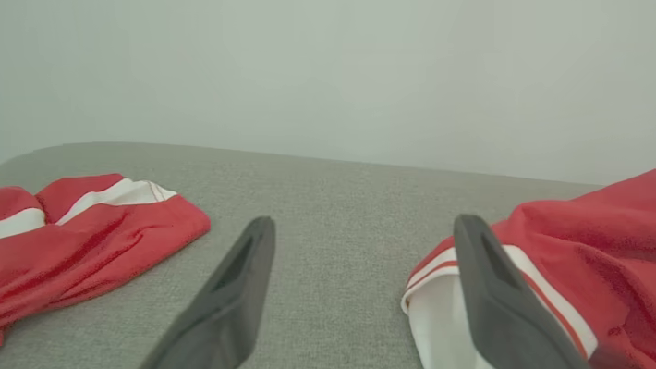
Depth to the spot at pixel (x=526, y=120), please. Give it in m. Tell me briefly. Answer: 0.625m from the camera.
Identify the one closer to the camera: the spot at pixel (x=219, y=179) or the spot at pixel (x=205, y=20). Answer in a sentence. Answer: The nearer one is the spot at pixel (x=219, y=179).
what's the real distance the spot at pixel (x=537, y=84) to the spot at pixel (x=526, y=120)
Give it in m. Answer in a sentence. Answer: I get 0.051m.
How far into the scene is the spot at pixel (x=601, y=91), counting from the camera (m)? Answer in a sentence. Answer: It's roughly 0.606m from the lens.
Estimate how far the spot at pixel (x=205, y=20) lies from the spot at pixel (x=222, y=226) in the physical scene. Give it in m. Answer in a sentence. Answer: They're about 0.354m apart.
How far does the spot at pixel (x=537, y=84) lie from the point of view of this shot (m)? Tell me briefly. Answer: Close to 0.606m.
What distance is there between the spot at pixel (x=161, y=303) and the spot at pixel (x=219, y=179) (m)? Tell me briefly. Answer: Just about 0.163m.
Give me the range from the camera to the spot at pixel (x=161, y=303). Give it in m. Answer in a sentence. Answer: I'd say 0.260m.
